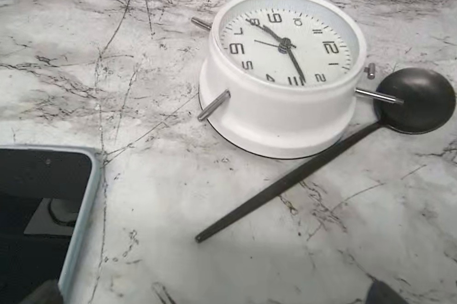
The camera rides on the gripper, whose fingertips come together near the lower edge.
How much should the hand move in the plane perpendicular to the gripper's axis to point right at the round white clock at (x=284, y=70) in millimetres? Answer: 43 right; 32 up
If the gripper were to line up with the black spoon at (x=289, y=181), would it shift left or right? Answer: right
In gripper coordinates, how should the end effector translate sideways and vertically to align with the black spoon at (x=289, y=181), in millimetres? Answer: 47 right; 29 down
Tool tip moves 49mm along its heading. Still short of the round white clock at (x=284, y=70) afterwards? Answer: Yes
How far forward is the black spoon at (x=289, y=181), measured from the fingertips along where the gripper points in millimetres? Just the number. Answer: 95
